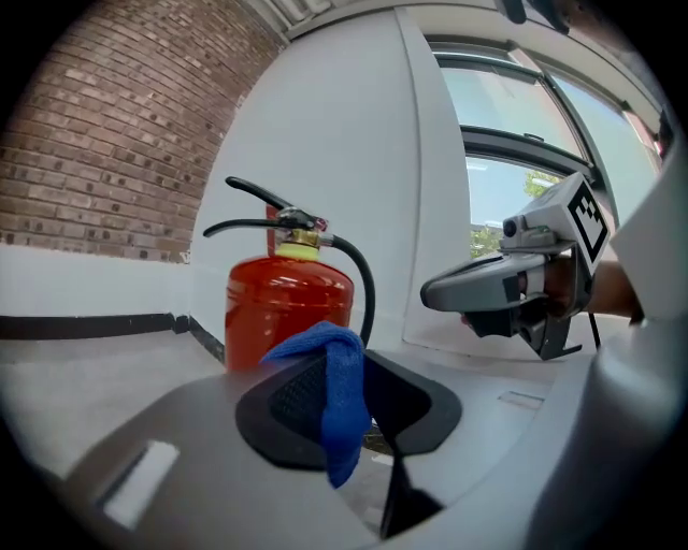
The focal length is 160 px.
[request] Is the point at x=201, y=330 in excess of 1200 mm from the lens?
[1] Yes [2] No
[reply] 2
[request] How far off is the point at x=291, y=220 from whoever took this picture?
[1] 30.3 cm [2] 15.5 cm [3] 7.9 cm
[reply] 2
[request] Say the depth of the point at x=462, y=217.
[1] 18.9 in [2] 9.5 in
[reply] 2
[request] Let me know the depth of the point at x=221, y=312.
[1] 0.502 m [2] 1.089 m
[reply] 1
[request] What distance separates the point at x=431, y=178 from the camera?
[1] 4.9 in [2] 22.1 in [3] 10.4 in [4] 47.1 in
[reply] 3
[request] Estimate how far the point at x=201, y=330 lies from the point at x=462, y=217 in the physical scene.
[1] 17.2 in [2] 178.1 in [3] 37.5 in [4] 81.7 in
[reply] 3
